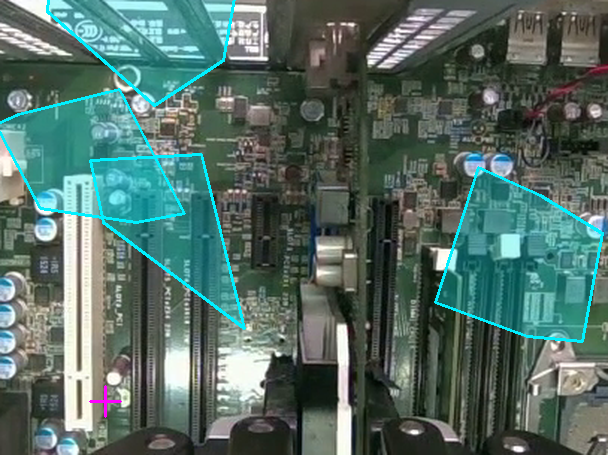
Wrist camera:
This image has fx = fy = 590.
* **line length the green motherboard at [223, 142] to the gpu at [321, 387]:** 4.0 inches.
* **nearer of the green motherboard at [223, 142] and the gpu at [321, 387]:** The gpu.
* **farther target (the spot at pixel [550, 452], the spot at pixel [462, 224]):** The spot at pixel [462, 224].
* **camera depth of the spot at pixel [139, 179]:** 8.0 inches.
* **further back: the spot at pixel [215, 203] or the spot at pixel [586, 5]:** The spot at pixel [215, 203].
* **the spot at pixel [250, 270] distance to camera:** 8.3 inches.
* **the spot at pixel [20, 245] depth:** 8.0 inches.
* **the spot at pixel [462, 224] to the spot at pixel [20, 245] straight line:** 6.1 inches.
